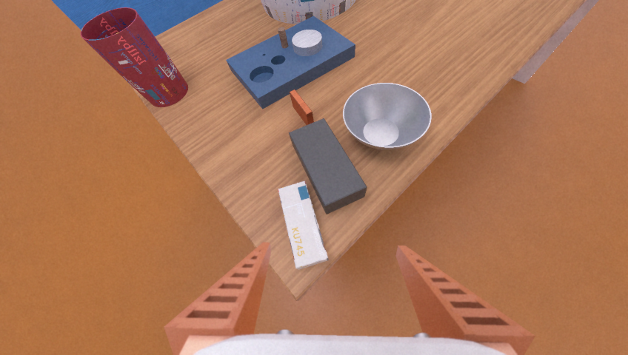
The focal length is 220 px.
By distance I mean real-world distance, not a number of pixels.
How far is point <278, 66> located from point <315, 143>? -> 184 mm.
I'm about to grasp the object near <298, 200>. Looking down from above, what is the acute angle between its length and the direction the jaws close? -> 73°.
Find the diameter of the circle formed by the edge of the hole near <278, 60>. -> 26 mm.
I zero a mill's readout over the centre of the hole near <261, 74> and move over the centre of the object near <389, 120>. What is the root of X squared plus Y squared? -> 220 mm.
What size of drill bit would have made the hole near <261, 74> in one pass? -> 42 mm.
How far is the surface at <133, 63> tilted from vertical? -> 1°.
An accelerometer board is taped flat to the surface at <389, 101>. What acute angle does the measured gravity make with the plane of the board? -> 39°.
